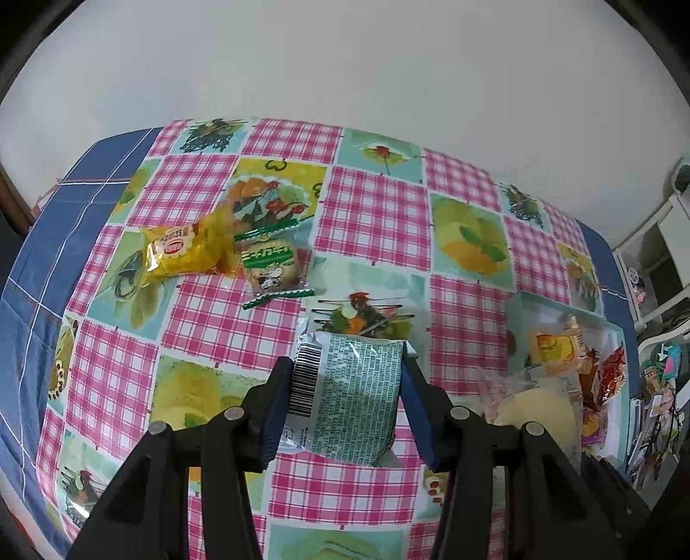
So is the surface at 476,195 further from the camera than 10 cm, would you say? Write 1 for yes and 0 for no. 1
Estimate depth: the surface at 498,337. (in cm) 25.0 cm
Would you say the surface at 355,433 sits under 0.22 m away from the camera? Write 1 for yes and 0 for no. 1
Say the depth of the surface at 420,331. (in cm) 24.2 cm
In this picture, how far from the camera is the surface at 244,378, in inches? 8.0 in
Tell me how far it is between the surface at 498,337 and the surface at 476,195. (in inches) 8.0 in
